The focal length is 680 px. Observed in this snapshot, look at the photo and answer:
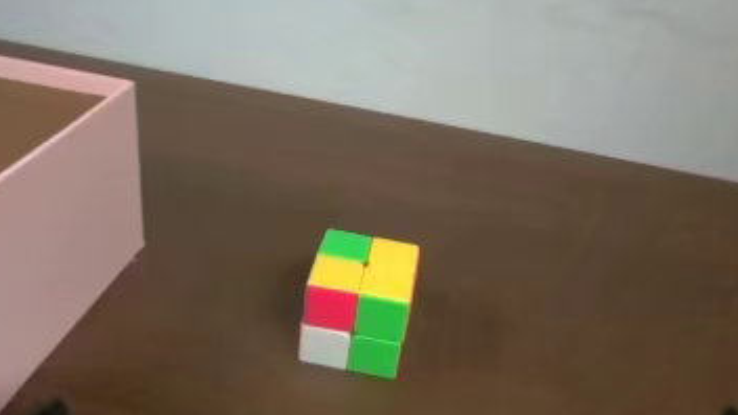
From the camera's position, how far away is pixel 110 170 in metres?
0.353

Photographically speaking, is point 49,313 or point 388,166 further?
point 388,166

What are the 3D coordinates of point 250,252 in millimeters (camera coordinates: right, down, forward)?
(-71, 27, 421)

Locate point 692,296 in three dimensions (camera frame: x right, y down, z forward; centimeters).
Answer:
(21.3, 5.9, 43.7)

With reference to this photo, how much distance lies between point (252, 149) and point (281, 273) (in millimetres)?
157

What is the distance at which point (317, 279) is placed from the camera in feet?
1.066

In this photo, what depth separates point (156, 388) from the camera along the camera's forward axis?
32.3 centimetres

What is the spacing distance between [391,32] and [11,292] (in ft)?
1.291

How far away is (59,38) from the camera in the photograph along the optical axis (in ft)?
2.173

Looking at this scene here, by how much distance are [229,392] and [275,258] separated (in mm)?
110

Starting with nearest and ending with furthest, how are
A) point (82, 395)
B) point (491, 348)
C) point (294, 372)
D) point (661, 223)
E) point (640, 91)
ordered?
point (82, 395)
point (294, 372)
point (491, 348)
point (661, 223)
point (640, 91)

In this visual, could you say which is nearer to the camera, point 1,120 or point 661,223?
point 1,120

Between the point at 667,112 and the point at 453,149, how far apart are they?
191 millimetres

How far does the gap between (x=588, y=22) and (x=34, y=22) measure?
513 millimetres

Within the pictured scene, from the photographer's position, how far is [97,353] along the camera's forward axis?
33.7 centimetres

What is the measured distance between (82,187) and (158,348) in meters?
0.087

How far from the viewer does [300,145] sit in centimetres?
55.3

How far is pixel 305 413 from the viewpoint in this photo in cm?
32.0

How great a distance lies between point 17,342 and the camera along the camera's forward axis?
0.992 ft

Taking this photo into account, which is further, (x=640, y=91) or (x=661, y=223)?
(x=640, y=91)

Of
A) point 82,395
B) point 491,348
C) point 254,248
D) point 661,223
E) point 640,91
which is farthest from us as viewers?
point 640,91

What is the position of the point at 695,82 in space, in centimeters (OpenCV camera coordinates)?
(27.9, -10.6, 56.2)

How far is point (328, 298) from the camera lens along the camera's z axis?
0.325 m
